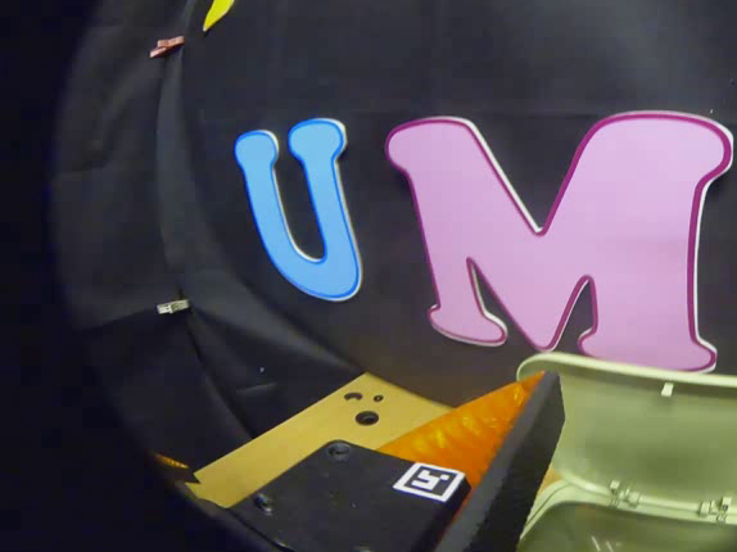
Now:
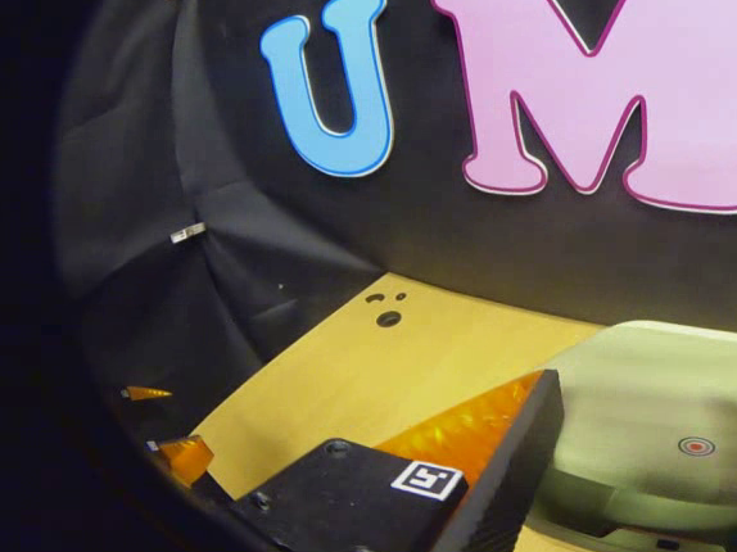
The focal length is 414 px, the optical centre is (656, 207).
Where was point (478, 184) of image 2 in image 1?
[443, 330]
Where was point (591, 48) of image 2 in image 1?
[539, 226]
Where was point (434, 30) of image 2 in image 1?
[392, 182]
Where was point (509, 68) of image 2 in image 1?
[463, 235]
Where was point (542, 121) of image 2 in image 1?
[498, 287]
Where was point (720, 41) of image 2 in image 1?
[665, 223]
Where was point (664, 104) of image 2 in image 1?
[612, 284]
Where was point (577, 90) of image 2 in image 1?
[528, 264]
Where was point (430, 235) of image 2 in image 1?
[403, 358]
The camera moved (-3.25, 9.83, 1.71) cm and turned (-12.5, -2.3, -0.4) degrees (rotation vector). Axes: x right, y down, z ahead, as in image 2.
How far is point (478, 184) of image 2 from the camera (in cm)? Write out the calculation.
In image 1: (443, 330)
Lens distortion: too large to triangulate
Depth: about 46.7 cm
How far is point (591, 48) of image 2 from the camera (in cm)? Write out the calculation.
In image 1: (539, 226)
Lens distortion: too large to triangulate
Depth: about 34.4 cm
